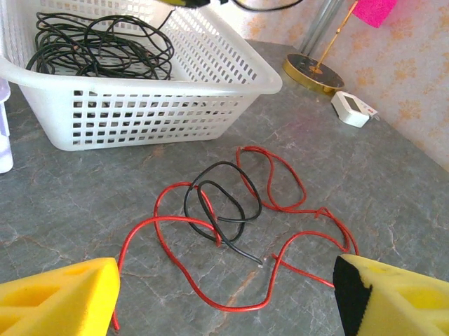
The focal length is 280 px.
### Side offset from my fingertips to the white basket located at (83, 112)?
4.6 inches left.

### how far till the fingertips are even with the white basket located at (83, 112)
~5.9 inches.

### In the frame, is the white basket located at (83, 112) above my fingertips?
Yes.

